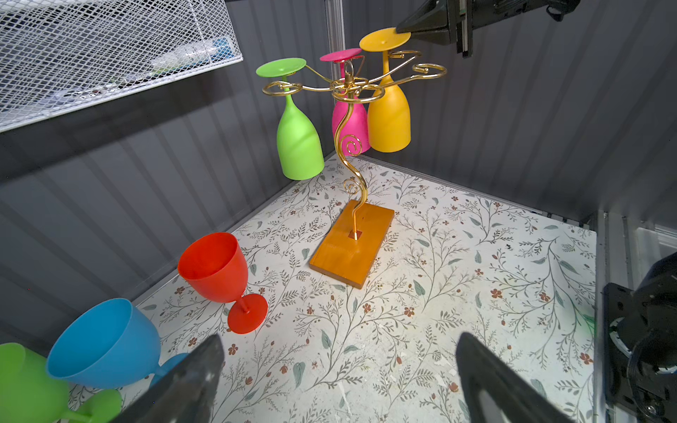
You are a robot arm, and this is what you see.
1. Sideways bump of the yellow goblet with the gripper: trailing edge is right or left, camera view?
left
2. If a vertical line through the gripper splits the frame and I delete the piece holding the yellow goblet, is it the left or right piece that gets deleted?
right
